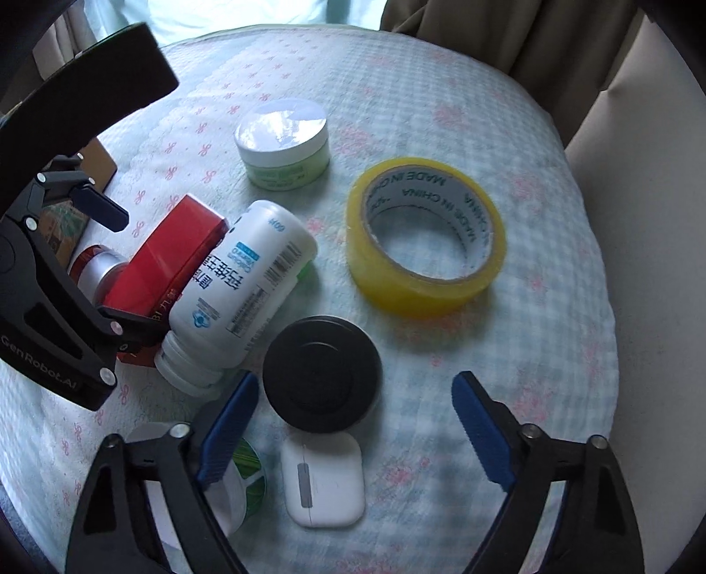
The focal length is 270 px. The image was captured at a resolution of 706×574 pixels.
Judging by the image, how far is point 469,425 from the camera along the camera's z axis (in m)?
0.092

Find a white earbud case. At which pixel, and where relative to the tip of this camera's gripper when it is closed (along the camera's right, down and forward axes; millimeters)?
(324, 479), offset (-17, 60, -4)

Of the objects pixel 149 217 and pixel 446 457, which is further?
pixel 149 217

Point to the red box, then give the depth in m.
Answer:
(172, 260), 0.129 m

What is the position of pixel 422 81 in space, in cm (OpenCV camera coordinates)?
(8.9, -28.9, 25.8)

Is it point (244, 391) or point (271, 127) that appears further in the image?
point (271, 127)

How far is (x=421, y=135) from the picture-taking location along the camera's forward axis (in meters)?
0.220

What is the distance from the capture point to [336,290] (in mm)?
172

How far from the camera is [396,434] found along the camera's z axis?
0.487ft

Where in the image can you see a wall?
[653, 220]

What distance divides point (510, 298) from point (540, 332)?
0.038 m

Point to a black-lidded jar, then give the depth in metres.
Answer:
(322, 384), 0.122 metres

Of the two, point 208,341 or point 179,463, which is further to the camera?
point 208,341

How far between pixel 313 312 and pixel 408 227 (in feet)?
0.294

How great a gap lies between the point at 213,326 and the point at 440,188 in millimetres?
161

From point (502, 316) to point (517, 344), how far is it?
0.024m

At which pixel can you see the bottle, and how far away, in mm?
(238, 286), 126 mm

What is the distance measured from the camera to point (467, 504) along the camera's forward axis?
13.5 cm

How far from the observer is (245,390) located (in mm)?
93

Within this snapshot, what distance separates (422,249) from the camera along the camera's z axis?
0.600 ft

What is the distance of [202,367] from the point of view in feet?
0.405

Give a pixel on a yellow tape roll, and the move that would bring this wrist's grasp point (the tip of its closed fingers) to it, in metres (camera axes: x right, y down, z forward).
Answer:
[425,235], offset (0.050, -0.085, 0.056)

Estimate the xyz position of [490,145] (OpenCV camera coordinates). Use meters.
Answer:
(0.148, -0.170, 0.229)
